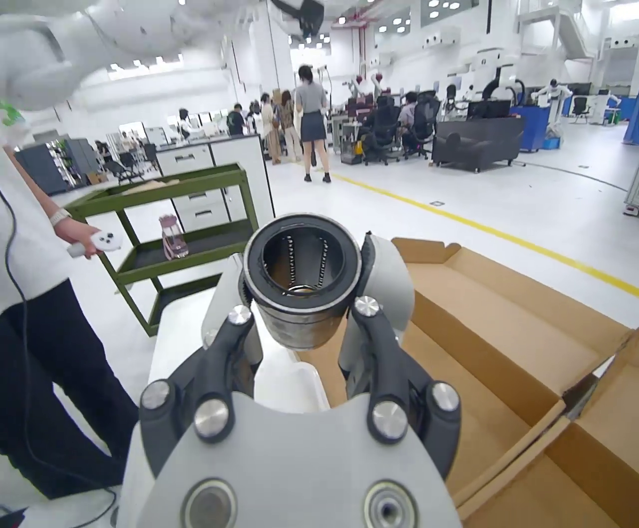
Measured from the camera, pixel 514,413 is 26 cm away.
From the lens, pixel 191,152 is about 174 cm away.
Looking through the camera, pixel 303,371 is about 26 cm away.
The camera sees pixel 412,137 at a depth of 398 cm.
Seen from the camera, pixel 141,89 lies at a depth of 500 cm.
